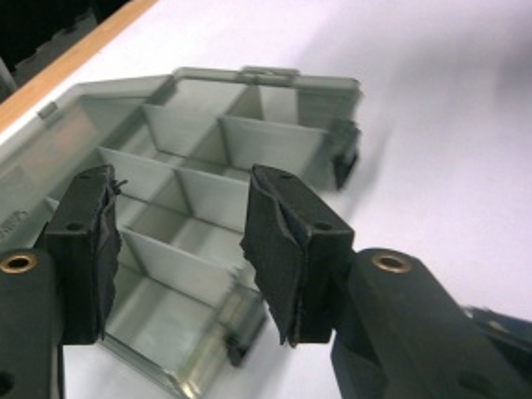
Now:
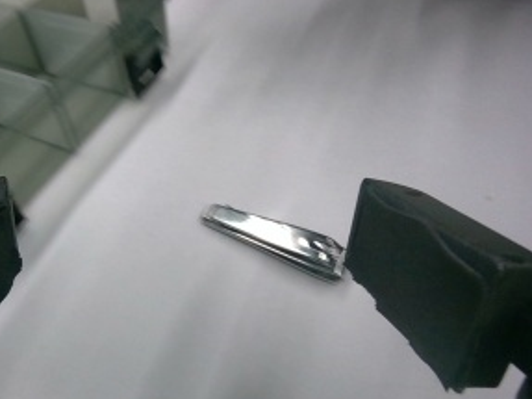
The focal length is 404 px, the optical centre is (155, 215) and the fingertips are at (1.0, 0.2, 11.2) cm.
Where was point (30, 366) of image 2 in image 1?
out of view
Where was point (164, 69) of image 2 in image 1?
[358, 161]
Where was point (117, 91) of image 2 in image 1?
[321, 187]
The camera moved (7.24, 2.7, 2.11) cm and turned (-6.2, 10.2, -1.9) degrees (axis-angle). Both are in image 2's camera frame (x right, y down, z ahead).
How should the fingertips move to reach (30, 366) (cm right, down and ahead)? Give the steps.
Match in image 1: out of view, so can't triangulate
Depth by eye ~ 14.1 cm
Right of the camera = (x - centre x) * depth / focal length = (30 - 155) * 14.1 / 404 = -4.4 cm
Down from the camera = (y - centre y) * depth / focal length = (366 - 215) * 14.1 / 404 = 5.3 cm
From the fingertips = (right, down, depth) - fingertips = (-4.4, 5.3, 14.1) - (1.0, 0.2, 11.2) = (-5.4, 5.1, 2.9) cm
Would closing now pinch that exact spot? no
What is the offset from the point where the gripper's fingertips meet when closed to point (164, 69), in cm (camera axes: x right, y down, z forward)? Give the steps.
Match in image 1: (358, 161)
Lens distortion: small
Corrected for the turn = (358, 161) rotated by (6.2, -10.2, 1.9) degrees = (280, 126)
Parallax in x = 280 - 164 = 116 px
Pixels from centre = 280 - 155 = 125 px
Depth = (focal length * move right - pixels from centre * move ahead) / parallax = (404 * 7.24 - 125 * 2.11) / 116 = (2924.96 - 263.75) / 116 = 2661.21 / 116 = 22.9 cm
Right of the camera = (x - centre x) * depth / focal length = (164 - 155) * 22.9 / 404 = 0.5 cm
Down from the camera = (y - centre y) * depth / focal length = (69 - 215) * 22.9 / 404 = -8.3 cm
From the fingertips = (right, down, depth) - fingertips = (0.5, -8.3, 22.9) - (1.0, 0.2, 11.2) = (-0.5, -8.5, 11.7) cm
Would closing now pinch that exact spot? no
